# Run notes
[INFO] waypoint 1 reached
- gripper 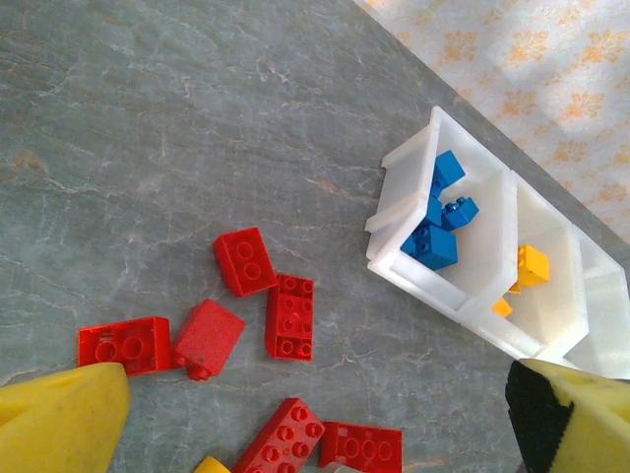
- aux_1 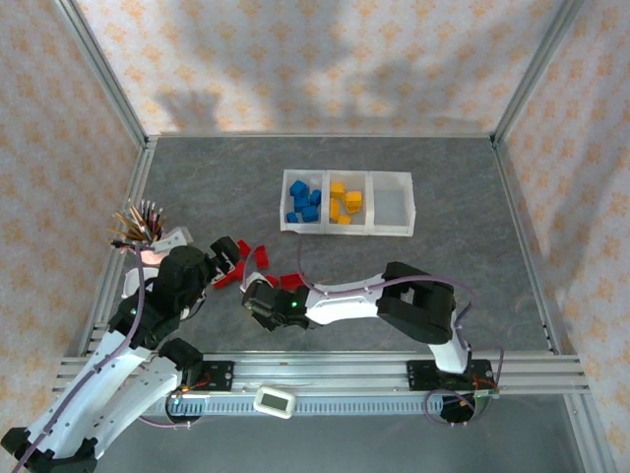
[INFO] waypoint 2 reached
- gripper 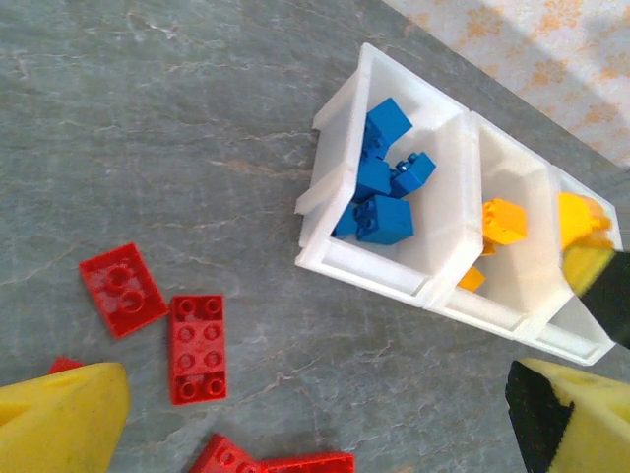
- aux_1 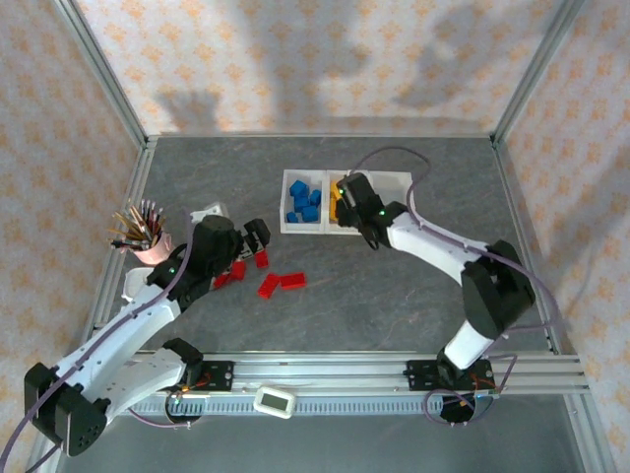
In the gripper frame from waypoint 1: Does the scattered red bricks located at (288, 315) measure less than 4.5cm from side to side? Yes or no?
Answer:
Yes
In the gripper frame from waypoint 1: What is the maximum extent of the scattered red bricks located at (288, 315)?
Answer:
6.1cm
